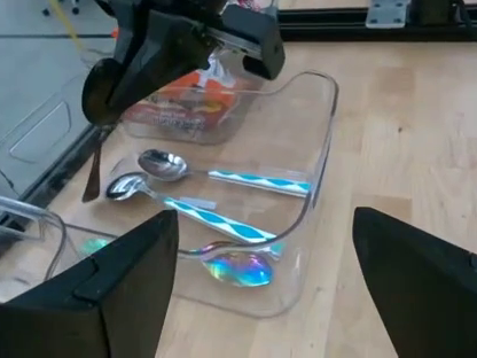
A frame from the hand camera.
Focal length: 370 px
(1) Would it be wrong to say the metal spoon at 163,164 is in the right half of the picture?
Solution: yes
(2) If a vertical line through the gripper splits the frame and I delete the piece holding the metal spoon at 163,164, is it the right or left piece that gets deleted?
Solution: left
